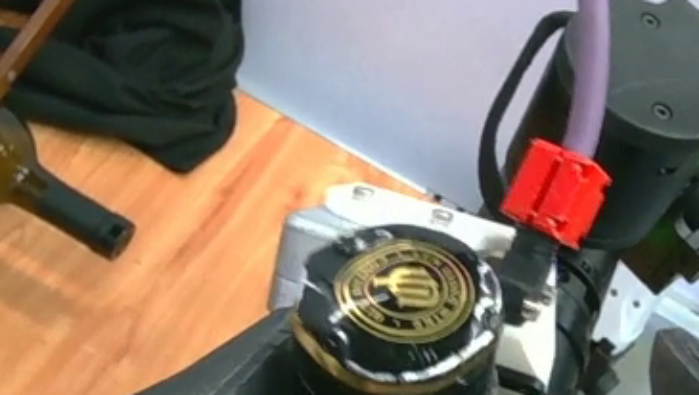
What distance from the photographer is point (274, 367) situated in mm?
124

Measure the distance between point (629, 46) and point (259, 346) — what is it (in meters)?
0.161

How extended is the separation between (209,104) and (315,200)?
132 mm

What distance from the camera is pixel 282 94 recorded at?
3.194 feet

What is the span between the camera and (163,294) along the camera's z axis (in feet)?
2.184

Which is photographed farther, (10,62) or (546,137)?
(10,62)

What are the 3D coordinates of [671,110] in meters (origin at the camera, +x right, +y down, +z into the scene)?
(0.091, -0.025, 0.223)

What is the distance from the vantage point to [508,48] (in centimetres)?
86.6

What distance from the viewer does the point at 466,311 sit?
0.120 meters

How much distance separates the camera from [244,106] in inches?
34.43

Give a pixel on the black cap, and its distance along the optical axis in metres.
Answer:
(397, 302), 0.120 metres

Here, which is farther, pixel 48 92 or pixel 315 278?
pixel 48 92

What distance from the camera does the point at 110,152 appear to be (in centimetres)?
75.3

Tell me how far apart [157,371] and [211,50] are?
0.325m

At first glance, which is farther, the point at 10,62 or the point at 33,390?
the point at 10,62

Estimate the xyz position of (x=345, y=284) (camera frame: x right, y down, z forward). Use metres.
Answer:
(0.000, 0.013, 0.123)

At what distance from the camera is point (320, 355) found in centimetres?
11.6

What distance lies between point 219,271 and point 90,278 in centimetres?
10.1
